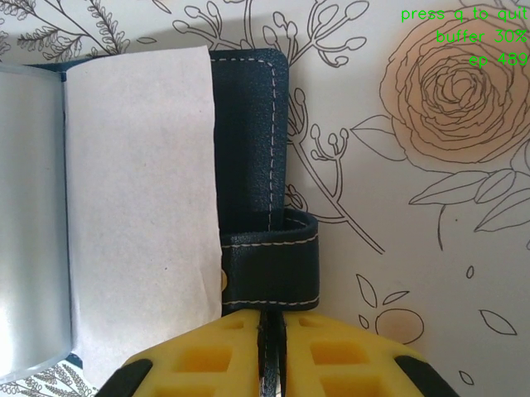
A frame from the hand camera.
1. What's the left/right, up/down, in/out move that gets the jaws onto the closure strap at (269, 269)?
Travel 0.1 centimetres left, 2.2 centimetres up and 0.4 centimetres back.
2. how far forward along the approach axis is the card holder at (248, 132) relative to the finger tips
About 1.5 centimetres along the axis.
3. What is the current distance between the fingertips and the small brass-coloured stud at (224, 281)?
About 2.2 centimetres straight-line.
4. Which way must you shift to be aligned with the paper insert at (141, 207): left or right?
It's left for the paper insert at (141, 207).
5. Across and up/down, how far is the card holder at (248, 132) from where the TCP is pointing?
Just 0.6 centimetres left and 5.1 centimetres up.
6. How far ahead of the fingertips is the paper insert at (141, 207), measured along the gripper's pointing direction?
0.7 centimetres ahead.
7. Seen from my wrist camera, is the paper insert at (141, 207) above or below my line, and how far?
That's 3.3 centimetres up, gripper frame.
